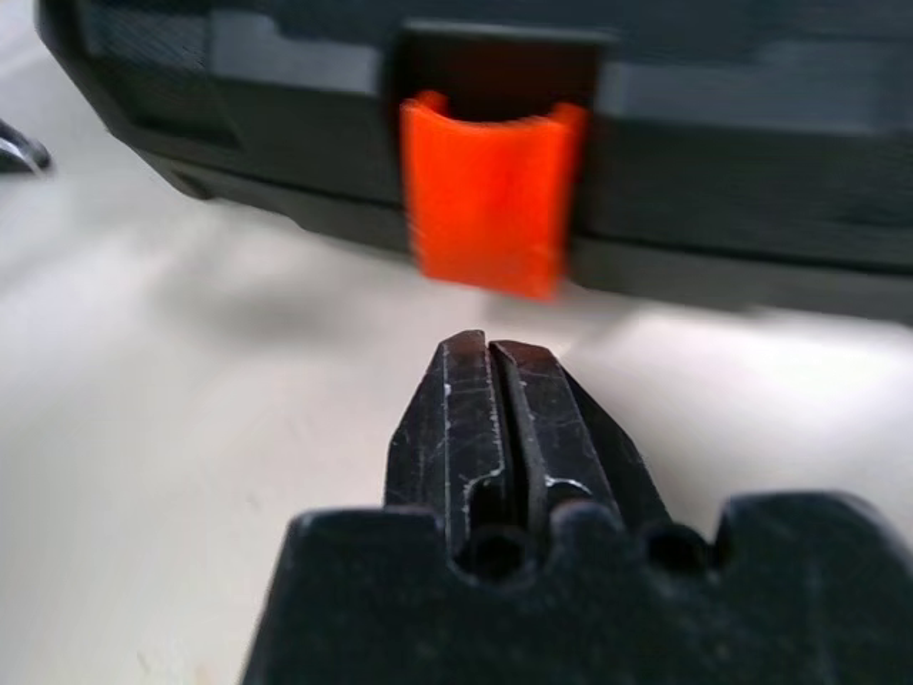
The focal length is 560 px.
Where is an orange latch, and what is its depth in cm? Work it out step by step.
Pixel: (490, 186)
Opposite edges: (405, 187), (569, 202)
Apparent span = √((569 - 405)² + (202 - 187)²) = 165 px
True span ≈ 3.2 cm
Distance = focal length · true span / apparent span = 560 · 3.2 / 165 = 10.9 cm
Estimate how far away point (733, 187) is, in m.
0.09
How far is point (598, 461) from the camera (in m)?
0.07
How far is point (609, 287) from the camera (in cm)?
12.6
